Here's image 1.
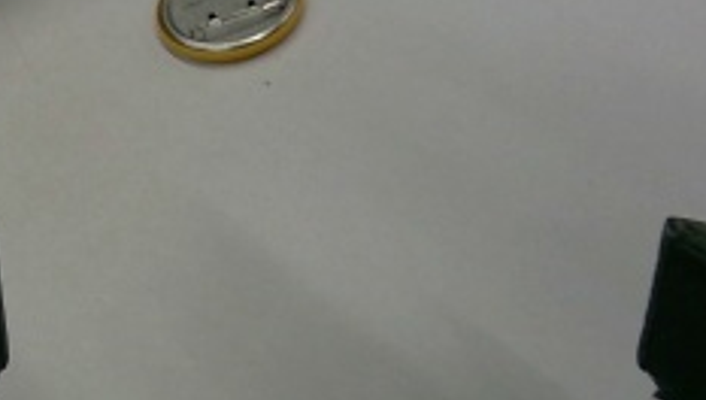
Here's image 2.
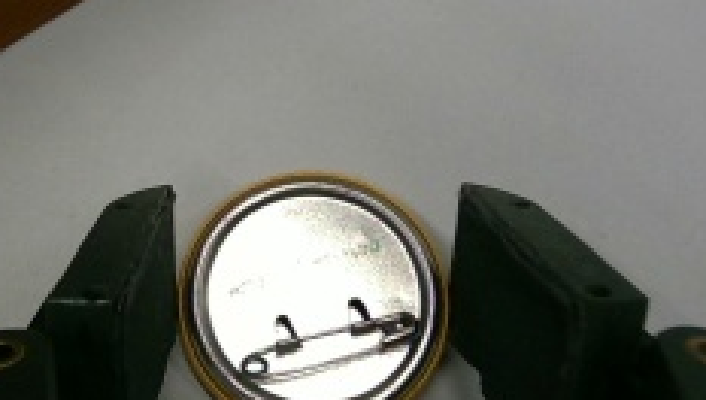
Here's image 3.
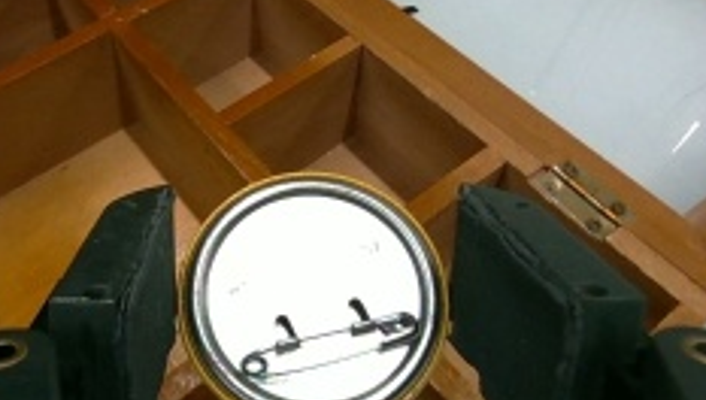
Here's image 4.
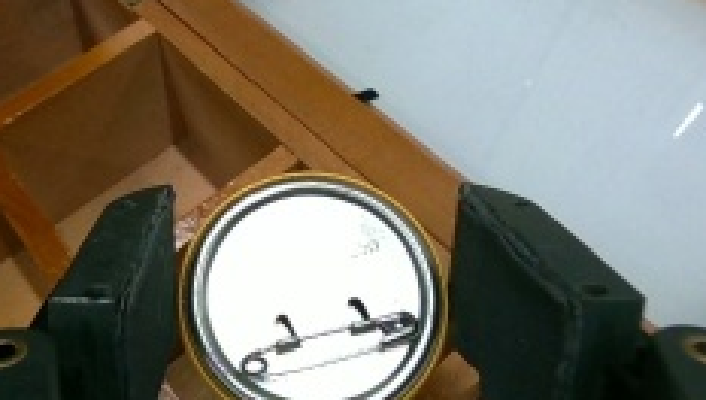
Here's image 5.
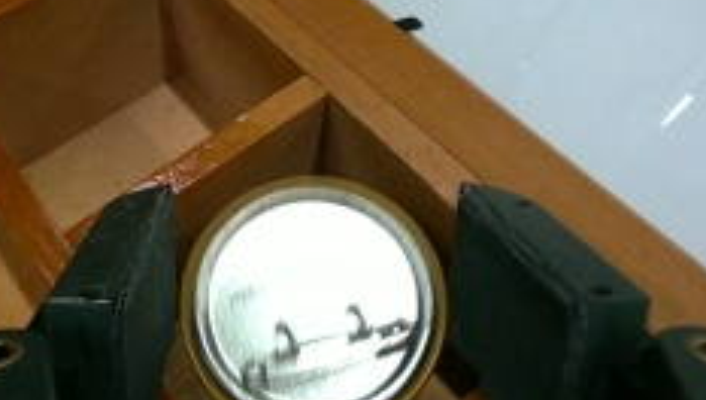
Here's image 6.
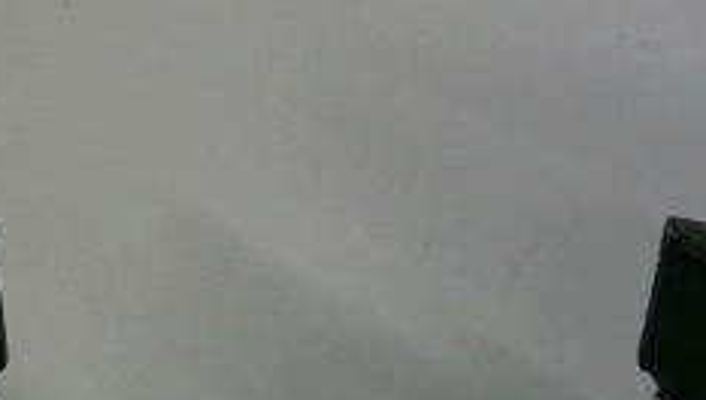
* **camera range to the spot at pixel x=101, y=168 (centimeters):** 16
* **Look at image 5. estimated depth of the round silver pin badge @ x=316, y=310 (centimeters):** 9
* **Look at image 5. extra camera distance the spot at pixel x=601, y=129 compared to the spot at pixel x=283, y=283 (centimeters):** 10
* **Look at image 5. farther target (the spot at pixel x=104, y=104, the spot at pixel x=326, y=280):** spot at pixel x=104, y=104
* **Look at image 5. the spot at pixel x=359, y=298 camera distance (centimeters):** 9
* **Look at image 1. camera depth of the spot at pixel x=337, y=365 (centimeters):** 13
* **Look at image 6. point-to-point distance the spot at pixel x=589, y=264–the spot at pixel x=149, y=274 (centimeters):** 9
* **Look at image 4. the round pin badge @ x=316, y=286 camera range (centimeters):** 9
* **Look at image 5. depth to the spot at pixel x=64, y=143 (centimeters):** 17
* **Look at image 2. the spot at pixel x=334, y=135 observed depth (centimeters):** 12
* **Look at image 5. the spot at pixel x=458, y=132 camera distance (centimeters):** 13
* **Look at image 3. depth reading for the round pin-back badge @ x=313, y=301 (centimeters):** 9
